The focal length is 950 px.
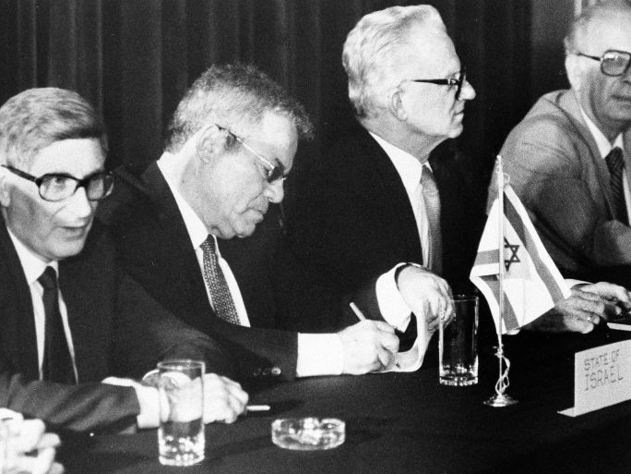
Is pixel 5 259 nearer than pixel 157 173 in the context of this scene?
Yes

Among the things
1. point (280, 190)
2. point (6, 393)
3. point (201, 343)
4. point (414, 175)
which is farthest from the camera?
point (414, 175)

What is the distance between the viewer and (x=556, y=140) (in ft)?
13.0

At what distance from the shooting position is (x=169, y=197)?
2581 millimetres

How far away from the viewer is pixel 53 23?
2.23 m

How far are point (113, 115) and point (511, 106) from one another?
2.04 m

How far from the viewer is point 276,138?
273 cm

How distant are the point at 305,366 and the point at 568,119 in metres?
2.04

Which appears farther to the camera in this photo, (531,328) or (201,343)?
(531,328)

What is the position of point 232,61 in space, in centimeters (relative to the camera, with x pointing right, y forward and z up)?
(-23, 266, 49)

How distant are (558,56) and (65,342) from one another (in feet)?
8.60

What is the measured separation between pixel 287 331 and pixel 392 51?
1.03 metres

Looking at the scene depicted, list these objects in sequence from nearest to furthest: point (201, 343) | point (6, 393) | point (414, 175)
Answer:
point (6, 393) → point (201, 343) → point (414, 175)

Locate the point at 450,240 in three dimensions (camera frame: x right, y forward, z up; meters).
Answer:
(0.50, 3.50, -0.01)

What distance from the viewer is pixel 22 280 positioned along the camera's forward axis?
2031 mm

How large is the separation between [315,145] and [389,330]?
692 millimetres

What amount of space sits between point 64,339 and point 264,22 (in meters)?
1.15

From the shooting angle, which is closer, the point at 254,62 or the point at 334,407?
the point at 334,407

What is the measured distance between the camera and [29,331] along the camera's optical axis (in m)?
2.06

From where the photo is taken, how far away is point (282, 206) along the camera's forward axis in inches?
114

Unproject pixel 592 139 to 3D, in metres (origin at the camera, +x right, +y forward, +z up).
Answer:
(1.18, 4.03, 0.41)

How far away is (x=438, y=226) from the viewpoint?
3.48 metres

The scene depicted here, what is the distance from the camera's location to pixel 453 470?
1740 mm
